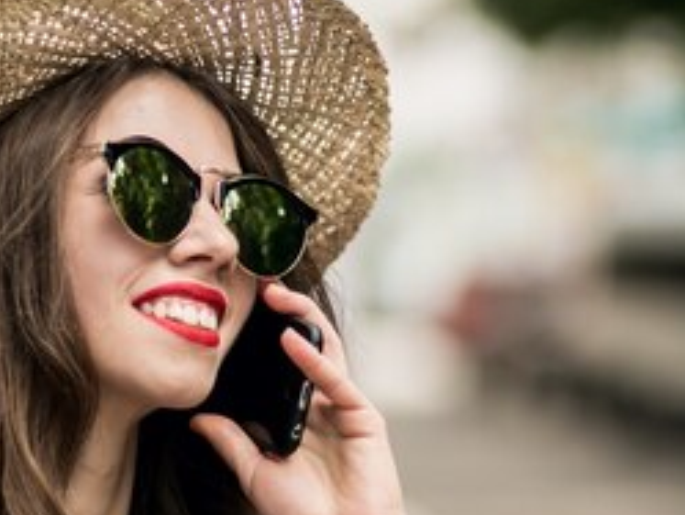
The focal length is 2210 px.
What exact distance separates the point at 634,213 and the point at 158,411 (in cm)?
2374

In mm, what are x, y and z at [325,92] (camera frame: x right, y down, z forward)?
(-20, -197, 2637)

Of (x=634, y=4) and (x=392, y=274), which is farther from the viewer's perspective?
(x=392, y=274)

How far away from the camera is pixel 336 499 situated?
2434 mm

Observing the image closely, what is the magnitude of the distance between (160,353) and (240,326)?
0.19m

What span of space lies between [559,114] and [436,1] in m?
5.54

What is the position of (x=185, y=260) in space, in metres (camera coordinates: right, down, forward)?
(-0.17, 0.00, 2.34)

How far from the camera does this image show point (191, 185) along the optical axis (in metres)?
2.35

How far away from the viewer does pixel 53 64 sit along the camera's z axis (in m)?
2.40

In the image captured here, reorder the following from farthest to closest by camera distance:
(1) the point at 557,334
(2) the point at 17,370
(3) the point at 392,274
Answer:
(3) the point at 392,274, (1) the point at 557,334, (2) the point at 17,370

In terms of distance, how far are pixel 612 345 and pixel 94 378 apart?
81.7 feet

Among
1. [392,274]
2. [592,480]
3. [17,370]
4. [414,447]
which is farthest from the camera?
[392,274]

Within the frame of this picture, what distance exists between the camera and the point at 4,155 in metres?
2.36

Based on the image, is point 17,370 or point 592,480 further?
point 592,480

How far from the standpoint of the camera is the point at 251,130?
8.32ft

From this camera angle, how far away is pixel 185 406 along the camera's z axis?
2.36 metres

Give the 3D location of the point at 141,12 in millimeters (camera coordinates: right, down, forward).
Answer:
(-221, -269, 2422)

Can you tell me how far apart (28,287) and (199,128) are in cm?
28

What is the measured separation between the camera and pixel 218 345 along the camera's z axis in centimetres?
237

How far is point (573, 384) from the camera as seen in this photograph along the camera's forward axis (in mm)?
29846

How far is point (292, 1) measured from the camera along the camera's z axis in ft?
8.37

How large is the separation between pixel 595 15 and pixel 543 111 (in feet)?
102

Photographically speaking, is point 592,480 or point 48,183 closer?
point 48,183
